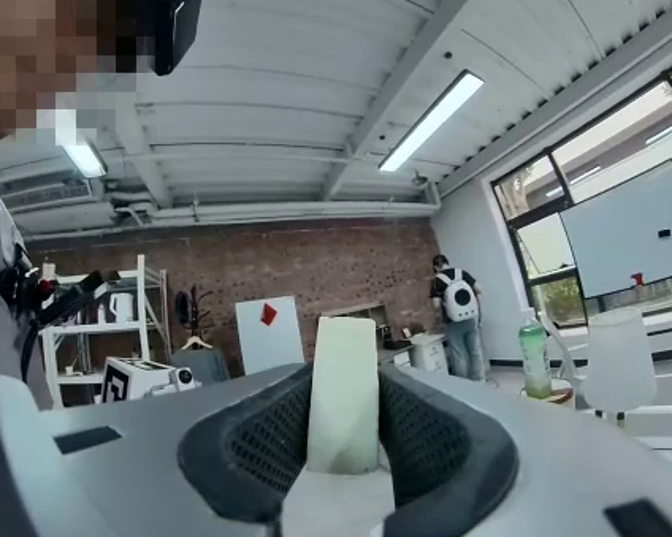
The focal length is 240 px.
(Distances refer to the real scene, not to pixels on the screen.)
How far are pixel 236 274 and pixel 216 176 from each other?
1113mm

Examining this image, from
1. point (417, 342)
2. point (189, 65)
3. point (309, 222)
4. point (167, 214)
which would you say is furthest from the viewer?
point (309, 222)

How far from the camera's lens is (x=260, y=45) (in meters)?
1.088

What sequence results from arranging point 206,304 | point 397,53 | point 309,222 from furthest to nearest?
point 309,222, point 206,304, point 397,53

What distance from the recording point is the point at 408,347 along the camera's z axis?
2.720 meters

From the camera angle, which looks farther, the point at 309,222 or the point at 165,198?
the point at 309,222

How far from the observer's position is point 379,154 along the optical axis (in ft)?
8.163

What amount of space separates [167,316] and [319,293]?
1.718 meters

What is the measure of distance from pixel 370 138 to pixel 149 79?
1770 millimetres

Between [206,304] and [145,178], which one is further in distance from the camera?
[206,304]

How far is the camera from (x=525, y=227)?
2692 millimetres

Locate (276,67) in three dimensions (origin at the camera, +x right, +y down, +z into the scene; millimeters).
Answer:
(-420, -1337, 1276)

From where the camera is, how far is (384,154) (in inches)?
98.51

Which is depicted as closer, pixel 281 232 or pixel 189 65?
pixel 189 65

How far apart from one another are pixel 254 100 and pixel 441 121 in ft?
4.752

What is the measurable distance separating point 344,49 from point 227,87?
85.8cm

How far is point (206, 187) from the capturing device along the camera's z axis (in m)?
2.507

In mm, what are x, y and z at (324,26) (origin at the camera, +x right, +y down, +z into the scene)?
(-94, -1440, 1028)

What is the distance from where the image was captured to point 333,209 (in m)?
2.885

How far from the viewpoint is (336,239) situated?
3187 mm

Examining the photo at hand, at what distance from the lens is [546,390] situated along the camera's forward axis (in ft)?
1.348

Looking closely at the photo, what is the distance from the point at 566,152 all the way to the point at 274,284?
387.0 cm

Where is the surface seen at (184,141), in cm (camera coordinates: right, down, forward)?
(-134.7, -108.1, 175.2)
